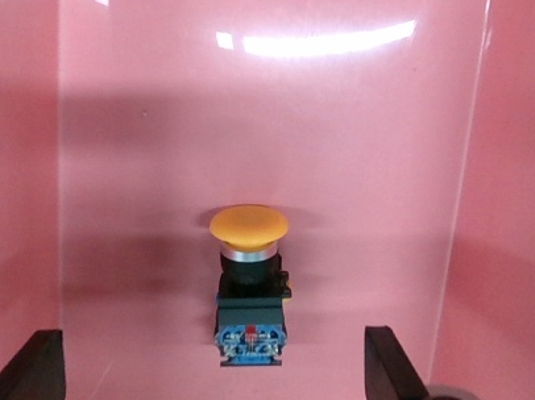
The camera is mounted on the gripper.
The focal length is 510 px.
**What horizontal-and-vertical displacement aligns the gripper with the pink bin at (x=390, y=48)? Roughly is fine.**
Just 9 cm to the right and 10 cm up.

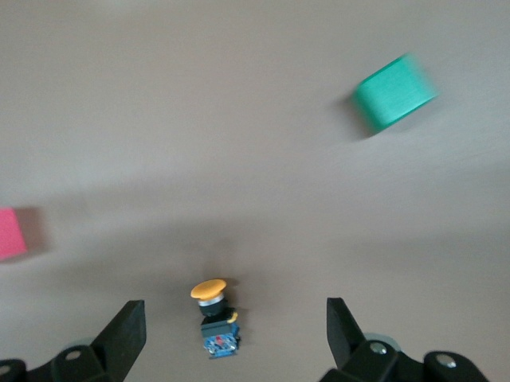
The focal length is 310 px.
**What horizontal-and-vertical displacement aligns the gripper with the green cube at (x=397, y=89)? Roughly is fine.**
Just 14 cm to the right and 14 cm up.

